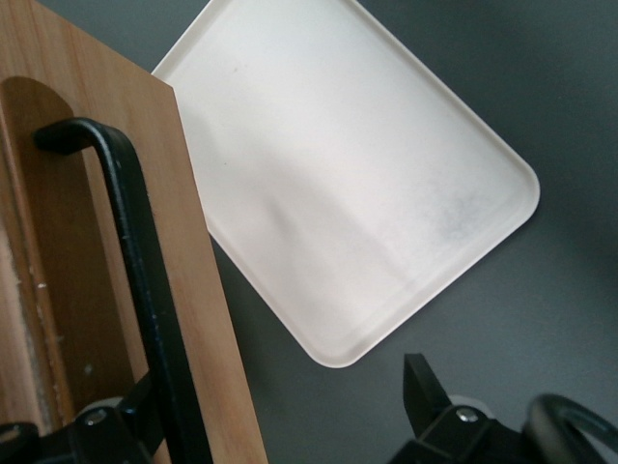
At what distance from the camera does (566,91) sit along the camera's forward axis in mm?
319

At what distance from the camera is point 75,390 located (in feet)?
0.410

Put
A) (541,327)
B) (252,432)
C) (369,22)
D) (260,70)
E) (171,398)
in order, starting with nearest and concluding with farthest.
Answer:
(171,398), (252,432), (541,327), (369,22), (260,70)

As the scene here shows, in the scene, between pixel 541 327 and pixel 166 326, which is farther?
pixel 541 327

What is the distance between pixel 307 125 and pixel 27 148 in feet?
0.917

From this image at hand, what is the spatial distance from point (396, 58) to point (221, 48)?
0.190 meters

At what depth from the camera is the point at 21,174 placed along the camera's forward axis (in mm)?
127

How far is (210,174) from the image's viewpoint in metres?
0.412

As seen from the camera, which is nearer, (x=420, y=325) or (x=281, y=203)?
(x=420, y=325)

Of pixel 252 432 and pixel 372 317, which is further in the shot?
pixel 372 317

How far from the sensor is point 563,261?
0.323m

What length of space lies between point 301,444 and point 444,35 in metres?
0.434

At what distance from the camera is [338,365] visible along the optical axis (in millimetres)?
372

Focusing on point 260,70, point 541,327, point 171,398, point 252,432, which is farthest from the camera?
point 260,70

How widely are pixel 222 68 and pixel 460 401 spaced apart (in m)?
0.400

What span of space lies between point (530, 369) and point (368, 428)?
164 mm

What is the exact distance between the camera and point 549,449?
0.271 ft

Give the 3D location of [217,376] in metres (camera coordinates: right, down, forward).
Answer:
(-0.051, 0.077, 0.197)

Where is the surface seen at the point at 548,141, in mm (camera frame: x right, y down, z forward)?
(207, -80, 324)

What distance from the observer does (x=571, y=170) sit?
320 mm

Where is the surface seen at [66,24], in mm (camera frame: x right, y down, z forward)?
(-111, -93, 165)

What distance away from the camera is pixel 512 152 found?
0.326m

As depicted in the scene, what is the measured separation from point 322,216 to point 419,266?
108 mm
